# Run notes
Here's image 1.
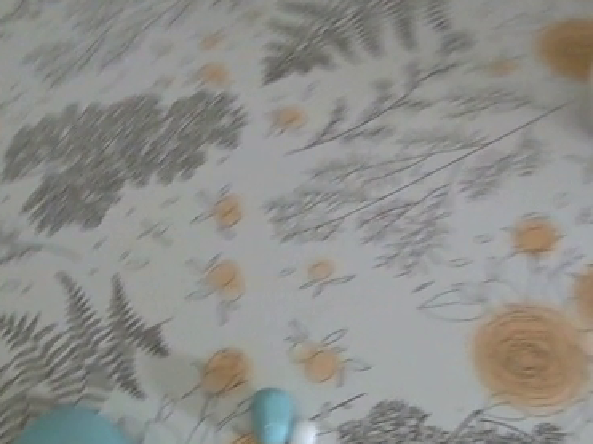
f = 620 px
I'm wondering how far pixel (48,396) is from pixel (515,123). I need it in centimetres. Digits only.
24.0
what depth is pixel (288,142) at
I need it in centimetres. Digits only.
31.0
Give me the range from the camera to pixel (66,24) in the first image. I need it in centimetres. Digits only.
39.5
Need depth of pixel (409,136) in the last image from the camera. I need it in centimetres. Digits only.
30.1
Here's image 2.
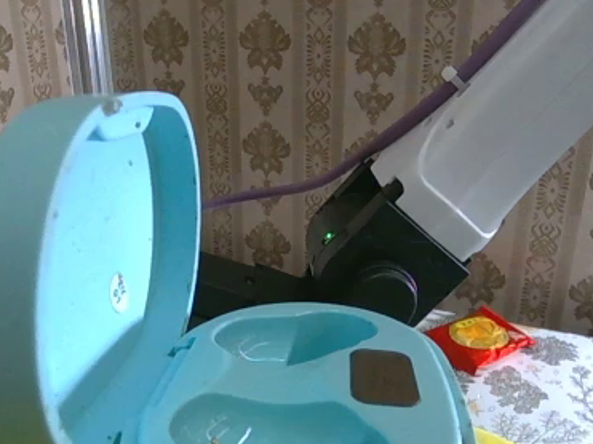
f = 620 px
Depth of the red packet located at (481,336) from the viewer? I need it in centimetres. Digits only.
64.7
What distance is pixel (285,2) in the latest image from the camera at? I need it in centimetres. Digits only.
74.5
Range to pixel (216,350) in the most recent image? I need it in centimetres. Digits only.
8.5
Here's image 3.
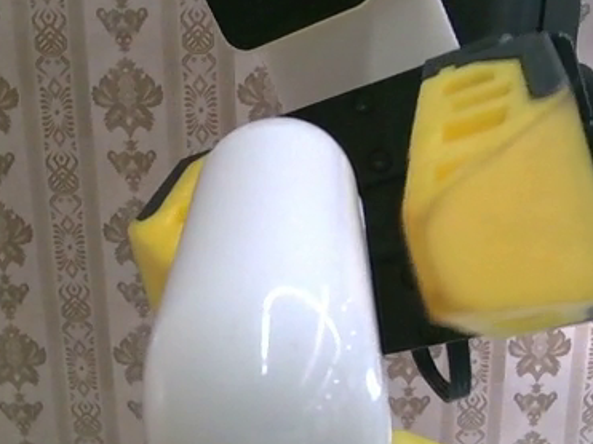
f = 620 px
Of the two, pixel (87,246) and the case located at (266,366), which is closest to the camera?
case located at (266,366)
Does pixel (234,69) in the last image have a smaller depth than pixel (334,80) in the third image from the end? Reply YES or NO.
NO.
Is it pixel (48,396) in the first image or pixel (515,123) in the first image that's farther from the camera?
pixel (515,123) in the first image
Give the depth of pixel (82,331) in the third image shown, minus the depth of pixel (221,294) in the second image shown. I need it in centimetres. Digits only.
35.0
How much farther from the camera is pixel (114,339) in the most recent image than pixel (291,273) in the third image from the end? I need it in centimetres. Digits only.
38.8
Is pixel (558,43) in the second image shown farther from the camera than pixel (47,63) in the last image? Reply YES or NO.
NO.
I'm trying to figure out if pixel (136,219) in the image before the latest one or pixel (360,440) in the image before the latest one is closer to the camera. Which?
pixel (360,440) in the image before the latest one
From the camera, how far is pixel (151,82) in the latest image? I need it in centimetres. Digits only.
60.5
